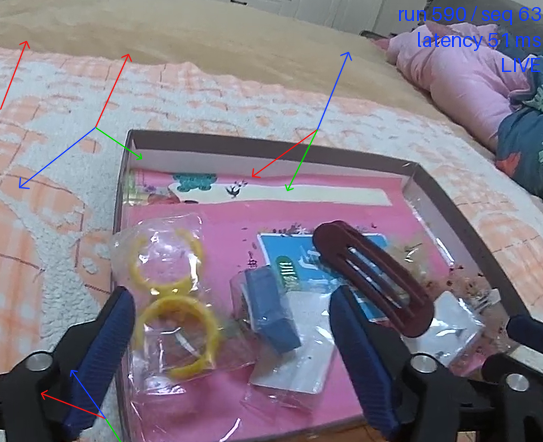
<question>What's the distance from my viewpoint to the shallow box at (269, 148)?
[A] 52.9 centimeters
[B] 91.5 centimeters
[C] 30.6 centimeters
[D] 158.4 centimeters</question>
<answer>[C] 30.6 centimeters</answer>
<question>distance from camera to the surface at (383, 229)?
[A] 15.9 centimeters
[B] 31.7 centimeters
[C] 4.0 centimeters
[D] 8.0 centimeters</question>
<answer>[B] 31.7 centimeters</answer>
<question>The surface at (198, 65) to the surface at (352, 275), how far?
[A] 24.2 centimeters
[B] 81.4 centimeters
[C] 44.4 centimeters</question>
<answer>[C] 44.4 centimeters</answer>
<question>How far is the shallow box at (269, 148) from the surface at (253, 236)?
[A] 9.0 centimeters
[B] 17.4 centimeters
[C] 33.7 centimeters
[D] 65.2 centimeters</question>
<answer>[A] 9.0 centimeters</answer>
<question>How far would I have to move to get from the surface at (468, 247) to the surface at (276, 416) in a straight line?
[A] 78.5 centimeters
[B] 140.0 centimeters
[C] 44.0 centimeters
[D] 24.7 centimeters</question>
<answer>[D] 24.7 centimeters</answer>
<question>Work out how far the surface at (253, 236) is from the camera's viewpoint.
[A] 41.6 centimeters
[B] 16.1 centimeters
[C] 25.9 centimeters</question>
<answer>[C] 25.9 centimeters</answer>
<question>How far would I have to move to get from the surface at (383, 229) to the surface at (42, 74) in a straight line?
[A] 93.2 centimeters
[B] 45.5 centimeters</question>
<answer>[B] 45.5 centimeters</answer>
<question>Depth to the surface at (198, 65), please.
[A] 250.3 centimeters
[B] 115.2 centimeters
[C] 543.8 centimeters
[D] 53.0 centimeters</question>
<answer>[D] 53.0 centimeters</answer>
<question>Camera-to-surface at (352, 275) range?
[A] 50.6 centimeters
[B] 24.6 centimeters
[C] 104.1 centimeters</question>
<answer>[B] 24.6 centimeters</answer>
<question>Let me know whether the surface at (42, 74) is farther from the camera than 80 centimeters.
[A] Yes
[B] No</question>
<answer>[B] No</answer>
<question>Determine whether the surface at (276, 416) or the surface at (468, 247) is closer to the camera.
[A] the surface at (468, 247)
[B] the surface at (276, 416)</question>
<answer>[B] the surface at (276, 416)</answer>
